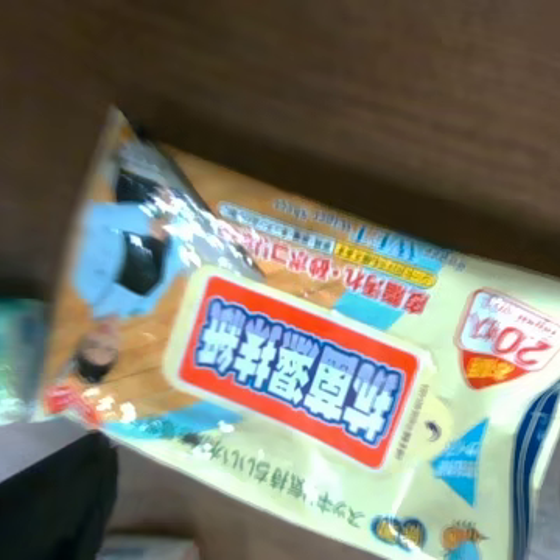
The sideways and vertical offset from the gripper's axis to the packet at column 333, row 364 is 0.2 centimeters left and 3.3 centimeters down.
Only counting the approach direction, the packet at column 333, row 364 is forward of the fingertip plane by 8.1 centimeters.
